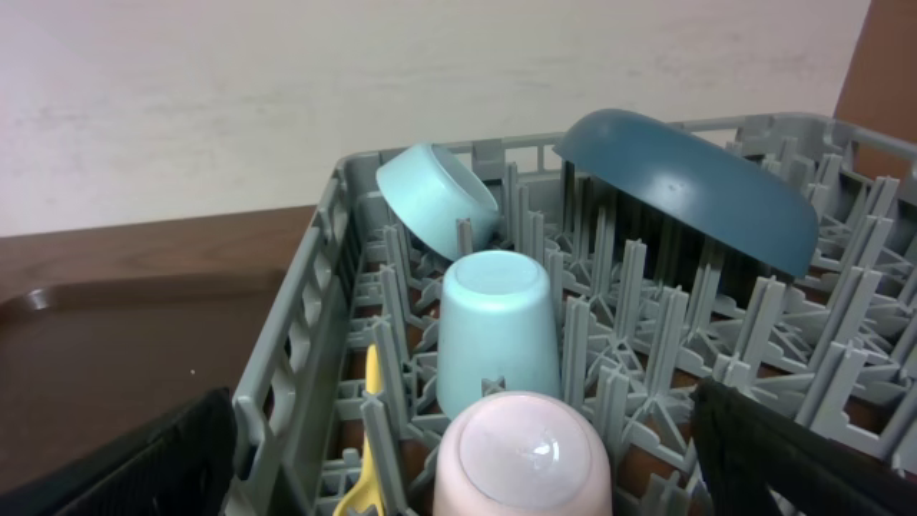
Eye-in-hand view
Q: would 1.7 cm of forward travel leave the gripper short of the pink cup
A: Yep
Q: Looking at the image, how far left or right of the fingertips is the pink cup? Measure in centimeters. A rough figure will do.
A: Right by 2 cm
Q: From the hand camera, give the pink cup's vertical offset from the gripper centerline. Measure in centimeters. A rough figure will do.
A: Down by 5 cm
